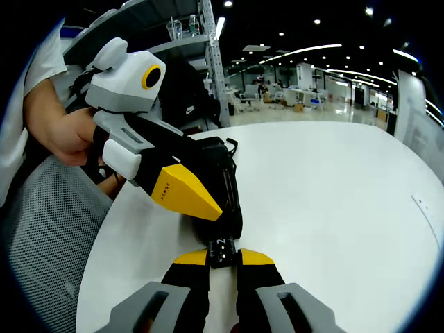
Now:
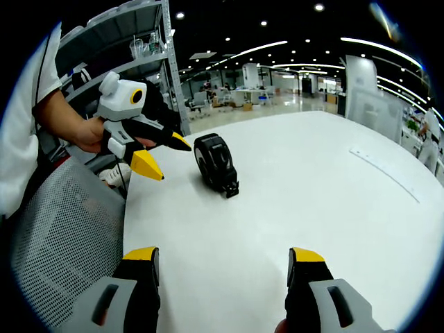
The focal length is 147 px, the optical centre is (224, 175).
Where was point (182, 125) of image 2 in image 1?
[222, 116]
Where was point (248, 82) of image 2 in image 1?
[302, 82]
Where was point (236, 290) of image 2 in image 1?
out of view
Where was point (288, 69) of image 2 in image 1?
[342, 75]
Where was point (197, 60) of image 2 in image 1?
[250, 53]
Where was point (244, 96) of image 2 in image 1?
[296, 96]
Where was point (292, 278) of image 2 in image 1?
on the gripper
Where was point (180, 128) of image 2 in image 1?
[218, 119]
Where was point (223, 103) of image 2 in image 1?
[274, 99]
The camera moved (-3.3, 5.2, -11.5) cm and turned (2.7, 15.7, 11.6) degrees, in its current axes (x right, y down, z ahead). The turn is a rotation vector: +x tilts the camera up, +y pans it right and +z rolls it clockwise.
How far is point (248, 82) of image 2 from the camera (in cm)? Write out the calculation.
Same point in image 1: (302, 82)
Lens distortion: too large to triangulate
Estimated depth ≈ 490.5 cm
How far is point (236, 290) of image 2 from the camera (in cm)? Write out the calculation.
Same point in image 1: out of view, so can't triangulate
Estimated depth ≈ 11.8 cm
